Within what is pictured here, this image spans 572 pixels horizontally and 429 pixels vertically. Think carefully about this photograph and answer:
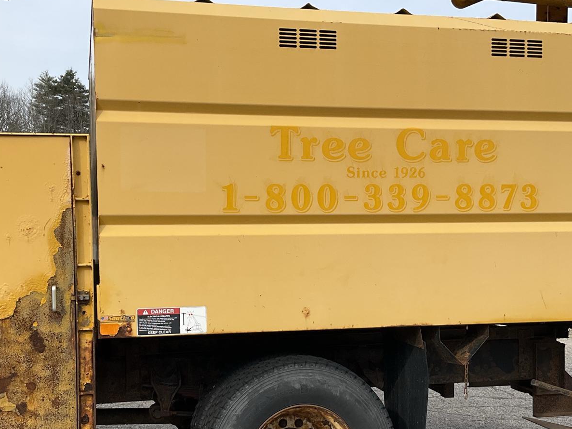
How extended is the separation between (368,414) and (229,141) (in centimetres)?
162

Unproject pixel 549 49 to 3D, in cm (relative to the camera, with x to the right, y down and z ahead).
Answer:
(143, -89, 387)

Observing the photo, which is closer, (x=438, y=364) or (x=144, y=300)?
(x=144, y=300)

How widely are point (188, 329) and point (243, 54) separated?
55.0 inches

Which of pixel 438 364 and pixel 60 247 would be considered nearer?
pixel 60 247

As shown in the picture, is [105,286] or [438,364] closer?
[105,286]

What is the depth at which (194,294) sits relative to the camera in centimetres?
344

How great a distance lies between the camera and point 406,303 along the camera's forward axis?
3674mm

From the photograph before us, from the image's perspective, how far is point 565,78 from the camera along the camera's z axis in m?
3.89

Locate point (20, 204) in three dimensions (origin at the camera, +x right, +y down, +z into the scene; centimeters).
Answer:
(-127, -5, 331)

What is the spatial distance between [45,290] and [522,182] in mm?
2567

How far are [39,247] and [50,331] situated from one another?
412 millimetres

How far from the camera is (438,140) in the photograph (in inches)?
147

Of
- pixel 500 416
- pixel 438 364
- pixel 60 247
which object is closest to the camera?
pixel 60 247

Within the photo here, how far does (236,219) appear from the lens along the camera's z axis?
3.52m

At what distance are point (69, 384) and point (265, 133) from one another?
159 cm

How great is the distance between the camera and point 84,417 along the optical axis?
11.1 feet

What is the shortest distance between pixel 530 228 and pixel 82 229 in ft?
7.84

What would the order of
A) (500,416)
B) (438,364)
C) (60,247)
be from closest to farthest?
(60,247) → (438,364) → (500,416)

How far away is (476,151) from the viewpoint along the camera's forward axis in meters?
3.78

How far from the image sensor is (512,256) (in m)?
3.81

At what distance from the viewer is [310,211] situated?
11.7 feet

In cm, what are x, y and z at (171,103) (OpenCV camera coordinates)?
(-56, -54, 344)
